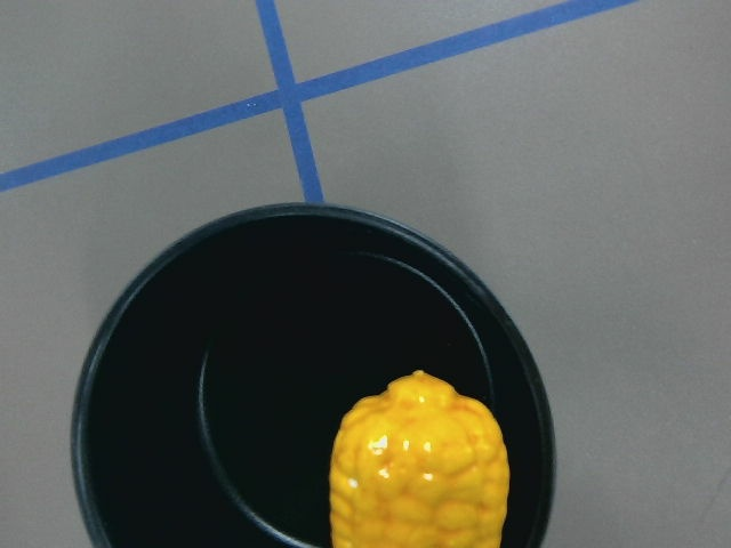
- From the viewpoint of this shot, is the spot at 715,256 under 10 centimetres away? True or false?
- False.
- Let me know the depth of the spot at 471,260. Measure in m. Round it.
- 0.26 metres.
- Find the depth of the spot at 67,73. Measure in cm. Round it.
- 30 centimetres.
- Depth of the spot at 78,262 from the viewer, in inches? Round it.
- 11 inches.
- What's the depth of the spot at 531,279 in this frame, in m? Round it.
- 0.26 metres.
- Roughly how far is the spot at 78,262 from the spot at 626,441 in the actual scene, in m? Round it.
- 0.30 metres.
